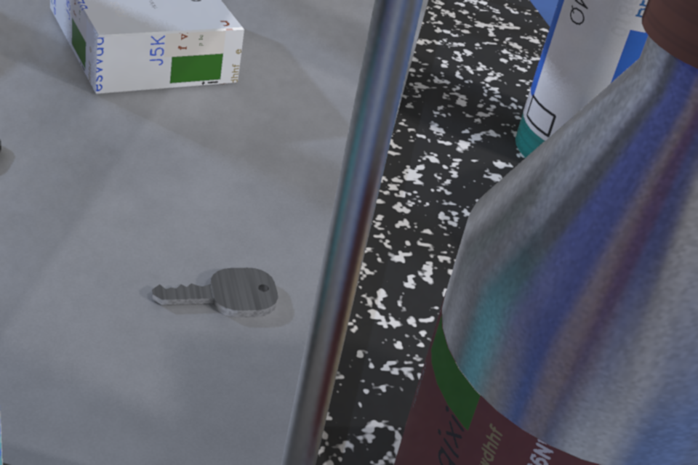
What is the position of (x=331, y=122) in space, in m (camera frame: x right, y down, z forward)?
(-0.008, -0.051, 0.479)

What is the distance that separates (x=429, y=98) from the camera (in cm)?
52.6

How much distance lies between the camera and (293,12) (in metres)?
0.567

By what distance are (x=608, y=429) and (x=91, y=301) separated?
22.4cm

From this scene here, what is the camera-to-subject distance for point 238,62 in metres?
0.486

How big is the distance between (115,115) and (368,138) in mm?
268

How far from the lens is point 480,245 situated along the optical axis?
0.609 ft

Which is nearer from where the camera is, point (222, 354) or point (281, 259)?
point (222, 354)

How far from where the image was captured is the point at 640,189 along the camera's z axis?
16.4 cm

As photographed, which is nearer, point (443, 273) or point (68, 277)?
point (68, 277)

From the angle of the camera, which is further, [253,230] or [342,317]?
[253,230]

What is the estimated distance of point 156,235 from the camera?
1.278 feet

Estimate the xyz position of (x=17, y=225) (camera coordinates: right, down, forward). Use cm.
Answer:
(-12.3, -0.3, 38.0)

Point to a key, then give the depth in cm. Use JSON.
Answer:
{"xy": [227, 293], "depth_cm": 36.5}

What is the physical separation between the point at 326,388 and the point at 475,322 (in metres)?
0.076

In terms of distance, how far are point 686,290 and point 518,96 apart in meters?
0.390

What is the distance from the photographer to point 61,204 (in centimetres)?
39.4

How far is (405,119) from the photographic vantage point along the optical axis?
50.4cm
